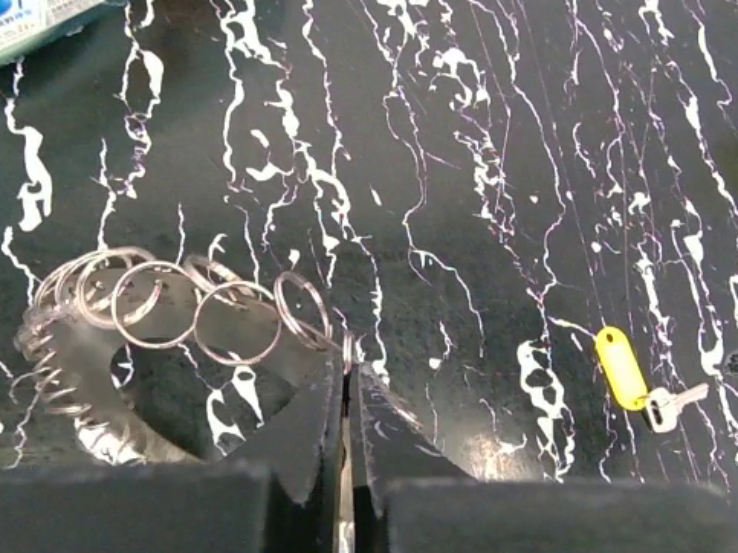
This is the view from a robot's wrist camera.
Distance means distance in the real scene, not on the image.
1. For the log: distance between the spot at pixel (615, 370) and the spot at pixel (660, 75)? Roughly is fine. Tell me briefly.
About 9 inches, straight-line.
2. For the log: distance between the spot at pixel (405, 352) and the spot at pixel (454, 58)? Roughly is fine. Tell me briefly.
About 8 inches, straight-line.
3. For the log: distance between the spot at pixel (520, 434) and the spot at pixel (417, 446)? Roughly is fine. Tell me briefly.
About 9 inches, straight-line.
4. So how far away from us is the spot at pixel (660, 75) in this picture? Roughly is fine. Tell me briefly.
17 inches or so.
